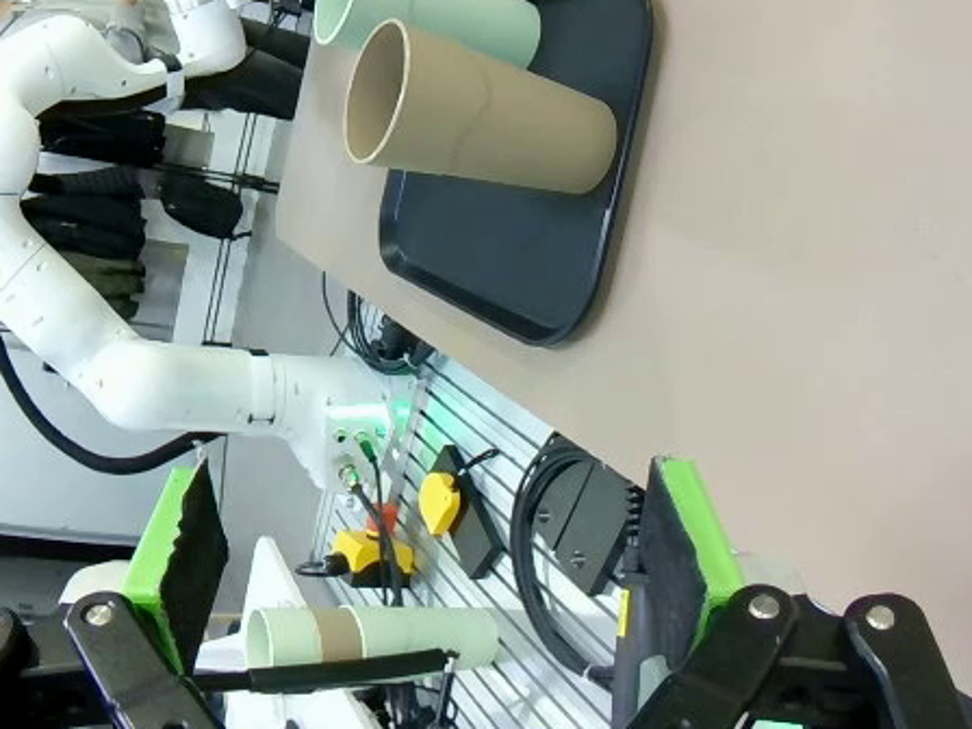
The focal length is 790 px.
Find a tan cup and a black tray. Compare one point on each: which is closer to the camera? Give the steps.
Tan cup: pixel (439, 107), depth ≈ 42.3 cm
Black tray: pixel (517, 257), depth ≈ 57.7 cm
Compare the depths: 42.3 < 57.7
Closer: tan cup
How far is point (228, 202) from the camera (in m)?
4.147
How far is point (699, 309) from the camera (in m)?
0.414
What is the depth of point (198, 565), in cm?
11.7
